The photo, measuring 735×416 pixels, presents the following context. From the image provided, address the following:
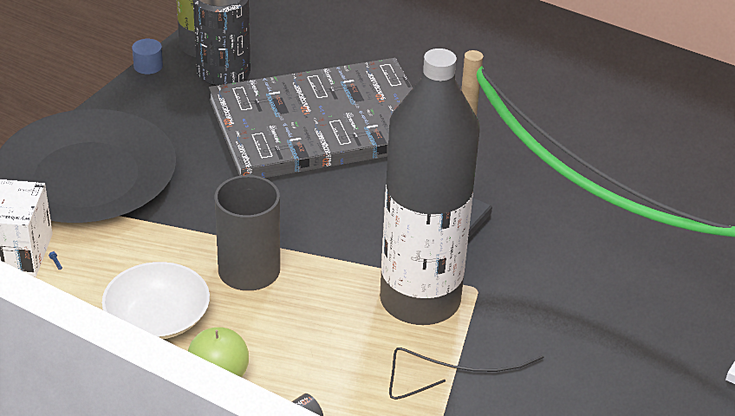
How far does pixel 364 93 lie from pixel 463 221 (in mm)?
399

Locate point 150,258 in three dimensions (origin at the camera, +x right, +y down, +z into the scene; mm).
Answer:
(-239, 56, 1549)

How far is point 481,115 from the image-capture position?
5.809 feet

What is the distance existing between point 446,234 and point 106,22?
85.12 inches

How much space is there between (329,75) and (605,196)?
0.46m

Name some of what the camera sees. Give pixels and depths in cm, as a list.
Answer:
- bottle [428,196]: 137.0 cm
- mug [248,235]: 146.4 cm

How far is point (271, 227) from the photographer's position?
1473 millimetres

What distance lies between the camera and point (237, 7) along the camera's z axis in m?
1.73

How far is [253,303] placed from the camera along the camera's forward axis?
1502 mm

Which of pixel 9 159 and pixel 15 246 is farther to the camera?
pixel 9 159

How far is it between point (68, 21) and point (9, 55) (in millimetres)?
187

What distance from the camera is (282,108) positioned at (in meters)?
1.74

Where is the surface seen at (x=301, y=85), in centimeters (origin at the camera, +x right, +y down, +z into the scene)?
(-8.3, -15.4, 177.3)

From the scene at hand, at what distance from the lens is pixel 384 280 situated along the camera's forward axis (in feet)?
4.86

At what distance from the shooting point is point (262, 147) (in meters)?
1.68

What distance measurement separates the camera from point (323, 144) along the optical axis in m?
1.68

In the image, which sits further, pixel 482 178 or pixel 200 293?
pixel 482 178

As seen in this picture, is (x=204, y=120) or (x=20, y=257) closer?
(x=20, y=257)
